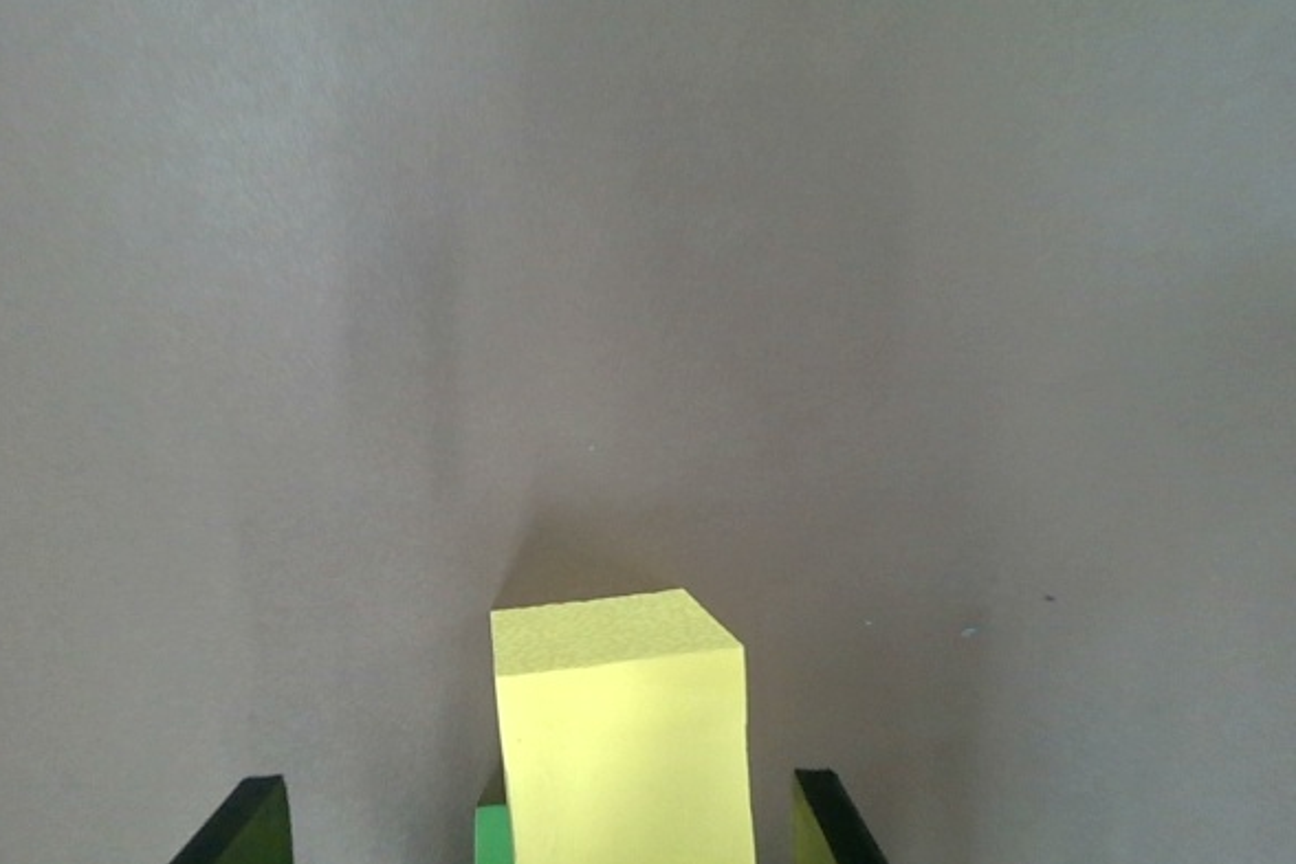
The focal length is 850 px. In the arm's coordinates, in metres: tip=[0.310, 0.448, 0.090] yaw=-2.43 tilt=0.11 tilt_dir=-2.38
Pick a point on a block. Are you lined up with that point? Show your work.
Block: at (623, 700)
Spot straight below the gripper: (536, 744)
Gap right in the picture ≈ 0.019 m
Gap up in the picture ≈ 0.009 m
Picture right, in the arm's axes = (cos(yaw), sin(yaw)) = (cos(-2.43), sin(-2.43)) = (-0.757, -0.653)
Picture up, in the arm's axes = (-sin(yaw), cos(yaw)) = (0.653, -0.757)
Move = gap right · picture right + gap up · picture up = 0.019 · (-0.757, -0.653) + 0.009 · (0.653, -0.757) = (-0.009, -0.019) m
New position = tip + move = (0.310, 0.448) + (-0.009, -0.019) = (0.301, 0.429) m
Distance to move = √((-0.009)² + (-0.019)²) = 0.021 m
Lined up (within 0.02 m)? 0.021 ≥ 0.02, so no
